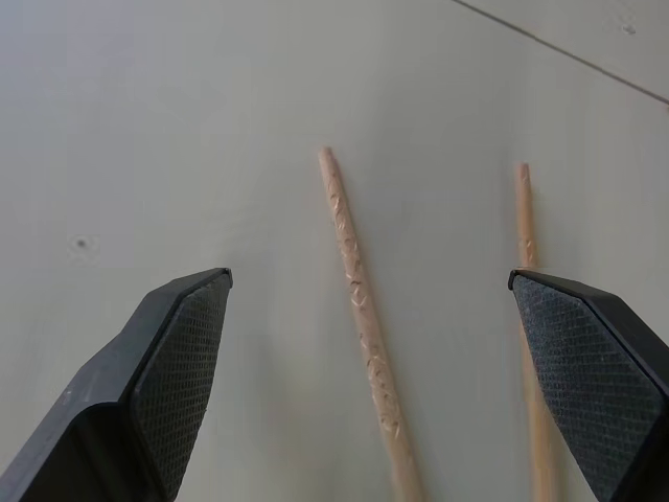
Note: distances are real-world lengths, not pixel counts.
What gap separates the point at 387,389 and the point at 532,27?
0.494 feet

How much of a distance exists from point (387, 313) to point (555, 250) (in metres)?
0.065

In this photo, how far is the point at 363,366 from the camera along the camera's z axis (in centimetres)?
12.1

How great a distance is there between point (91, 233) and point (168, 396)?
7.3cm

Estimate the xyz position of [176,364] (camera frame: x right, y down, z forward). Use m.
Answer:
(-0.026, 0.019, 0.069)

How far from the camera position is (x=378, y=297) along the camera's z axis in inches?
4.97

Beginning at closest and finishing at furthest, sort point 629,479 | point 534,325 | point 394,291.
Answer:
point 629,479
point 534,325
point 394,291

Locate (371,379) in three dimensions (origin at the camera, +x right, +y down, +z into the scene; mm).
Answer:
(11, 37, 120)

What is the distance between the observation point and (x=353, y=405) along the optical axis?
0.387 ft

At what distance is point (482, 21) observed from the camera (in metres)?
0.159

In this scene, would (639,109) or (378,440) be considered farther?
(639,109)

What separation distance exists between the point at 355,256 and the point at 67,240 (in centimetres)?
8.4

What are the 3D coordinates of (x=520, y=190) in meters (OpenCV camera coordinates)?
(0.065, -0.022, 0.143)

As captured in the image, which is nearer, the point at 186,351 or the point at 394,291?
the point at 186,351

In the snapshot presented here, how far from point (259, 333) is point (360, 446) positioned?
0.139ft

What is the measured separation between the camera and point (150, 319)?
0.069m

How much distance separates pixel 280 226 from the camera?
0.415ft

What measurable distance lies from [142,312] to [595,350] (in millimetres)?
77

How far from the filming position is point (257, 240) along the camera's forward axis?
0.408 feet

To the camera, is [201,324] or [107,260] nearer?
[201,324]

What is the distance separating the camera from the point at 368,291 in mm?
126

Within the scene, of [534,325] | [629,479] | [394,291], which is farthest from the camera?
[394,291]

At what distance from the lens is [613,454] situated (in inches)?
2.58
